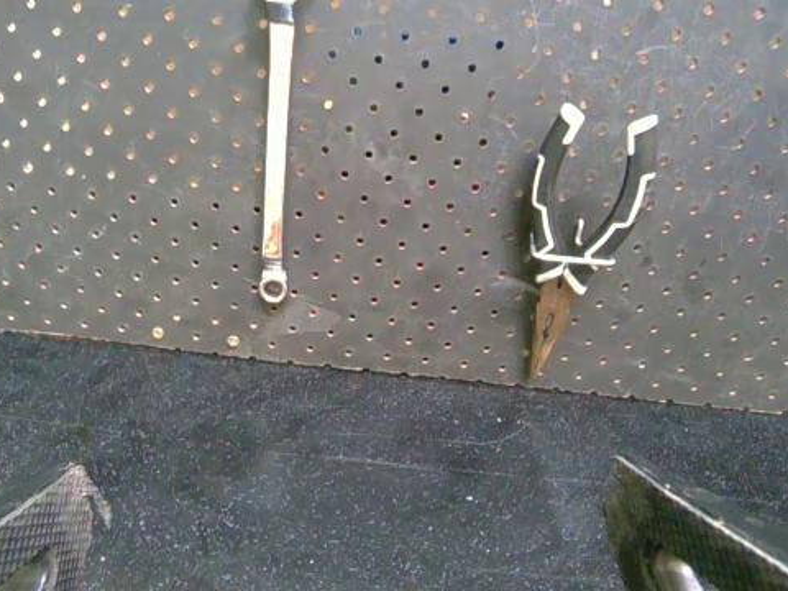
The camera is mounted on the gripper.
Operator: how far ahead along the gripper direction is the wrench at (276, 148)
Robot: About 9.6 inches.
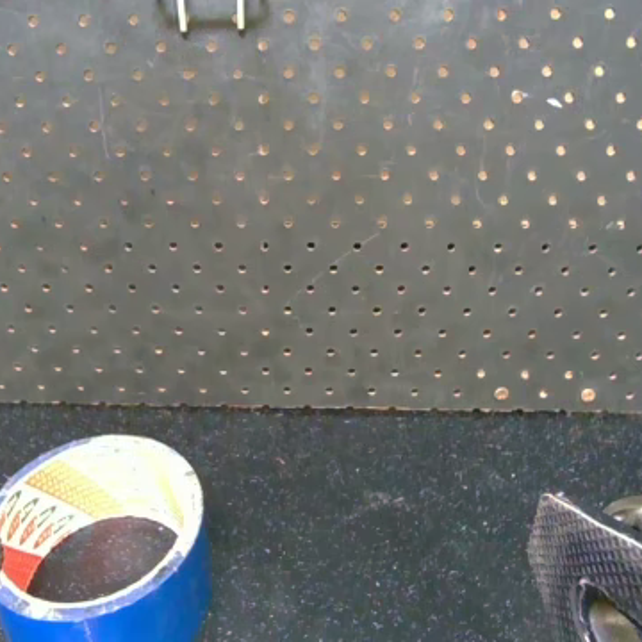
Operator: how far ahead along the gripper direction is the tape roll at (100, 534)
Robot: About 5.0 inches.
